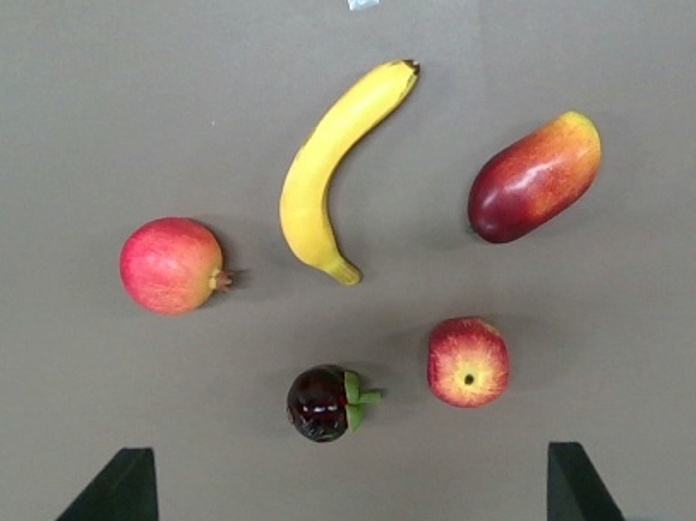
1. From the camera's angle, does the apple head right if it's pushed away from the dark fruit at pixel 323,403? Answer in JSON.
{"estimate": "yes"}
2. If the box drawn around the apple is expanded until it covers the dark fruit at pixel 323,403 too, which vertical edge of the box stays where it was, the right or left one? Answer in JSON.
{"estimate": "right"}
